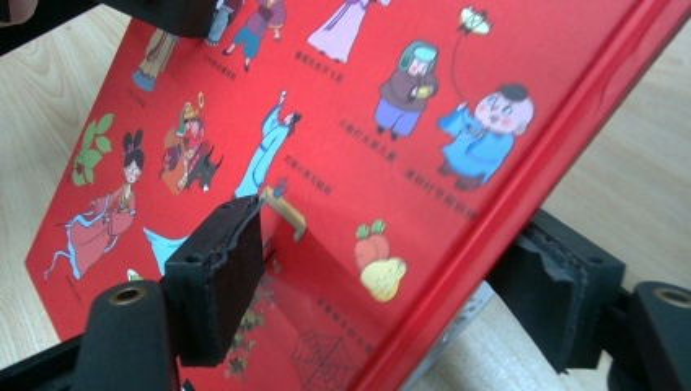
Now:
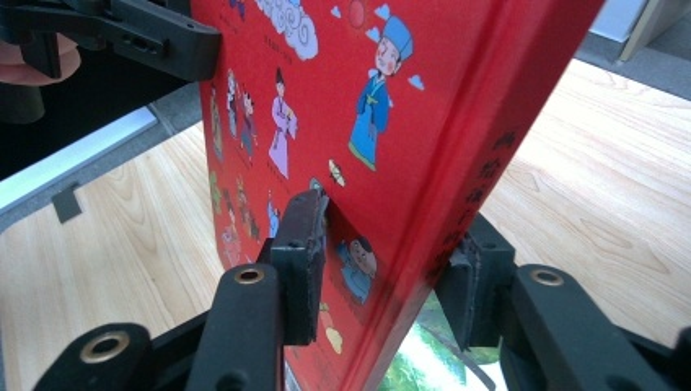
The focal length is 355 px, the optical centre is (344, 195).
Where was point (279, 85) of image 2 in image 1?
out of view
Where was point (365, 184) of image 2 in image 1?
moved
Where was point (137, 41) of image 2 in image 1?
moved
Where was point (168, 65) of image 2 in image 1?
moved
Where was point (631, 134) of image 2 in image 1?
out of view
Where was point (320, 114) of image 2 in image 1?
out of view
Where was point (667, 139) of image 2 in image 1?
out of view
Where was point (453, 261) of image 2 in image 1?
on the gripper
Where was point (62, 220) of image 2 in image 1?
out of view
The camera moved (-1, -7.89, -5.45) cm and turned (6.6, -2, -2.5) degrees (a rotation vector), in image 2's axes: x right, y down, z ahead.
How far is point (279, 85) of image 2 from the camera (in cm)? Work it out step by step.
In image 1: out of view, so can't triangulate
Depth by eye ≈ 10.5 cm
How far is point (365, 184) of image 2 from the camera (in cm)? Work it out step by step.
In image 1: it moved, so can't triangulate
Depth by eye ≈ 7.8 cm
